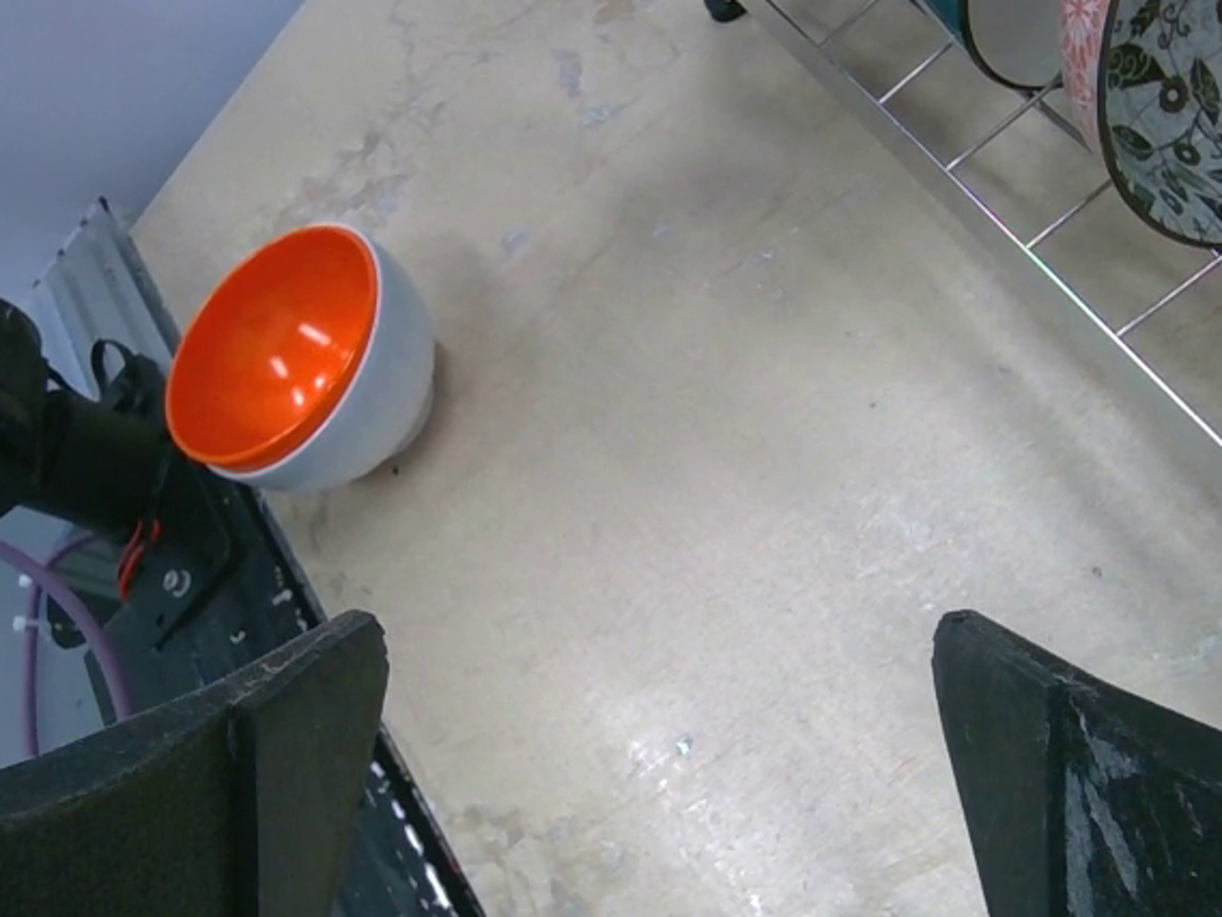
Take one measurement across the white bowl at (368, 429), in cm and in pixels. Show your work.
Real size ~ 9.8 cm
Edges: (292, 490), (412, 281)
Size in pixels = sqrt((412 - 292)**2 + (490 - 281)**2) = 241 px
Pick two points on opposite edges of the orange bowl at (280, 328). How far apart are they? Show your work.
Real size ~ 11.5 cm
Edges: (199, 461), (352, 231)
Size in pixels = sqrt((352 - 199)**2 + (461 - 231)**2) = 276 px
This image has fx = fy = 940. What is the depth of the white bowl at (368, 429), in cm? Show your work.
Distance = focal length * real size / size in pixels = 940 * 9.8 / 241 = 38.2 cm
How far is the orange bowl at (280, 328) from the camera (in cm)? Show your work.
Distance = focal length * real size / size in pixels = 940 * 11.5 / 276 = 39.2 cm
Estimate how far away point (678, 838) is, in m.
0.301
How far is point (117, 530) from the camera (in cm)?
48.5
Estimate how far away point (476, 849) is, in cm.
34.0
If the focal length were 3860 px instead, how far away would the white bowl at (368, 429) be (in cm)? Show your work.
Distance = focal length * real size / size in pixels = 3860 * 9.8 / 241 = 157.0 cm
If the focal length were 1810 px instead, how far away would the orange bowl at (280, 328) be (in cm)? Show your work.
Distance = focal length * real size / size in pixels = 1810 * 11.5 / 276 = 75.4 cm
